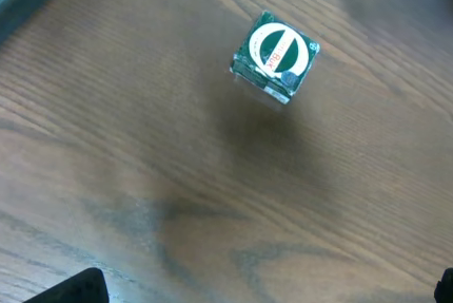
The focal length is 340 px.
How wide does the green packet measure? Answer: 0.061 metres
Depth to the green packet, please. Answer: 0.301 metres
